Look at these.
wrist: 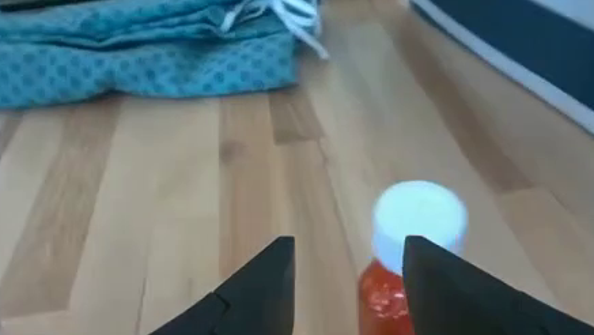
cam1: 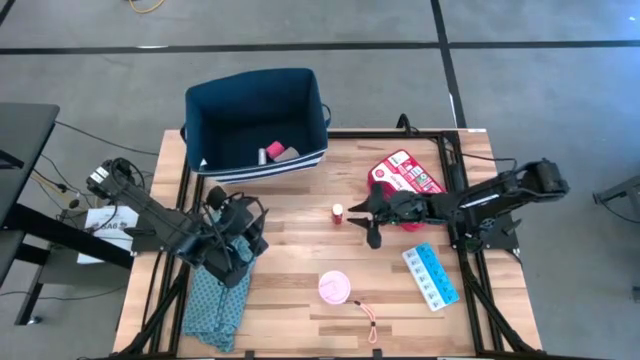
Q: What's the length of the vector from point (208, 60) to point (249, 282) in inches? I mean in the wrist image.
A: 14
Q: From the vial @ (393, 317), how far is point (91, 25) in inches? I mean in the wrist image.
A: 16
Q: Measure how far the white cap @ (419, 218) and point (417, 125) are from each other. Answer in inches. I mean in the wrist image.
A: 8
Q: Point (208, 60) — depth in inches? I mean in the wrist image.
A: 16
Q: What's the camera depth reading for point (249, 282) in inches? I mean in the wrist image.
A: 3
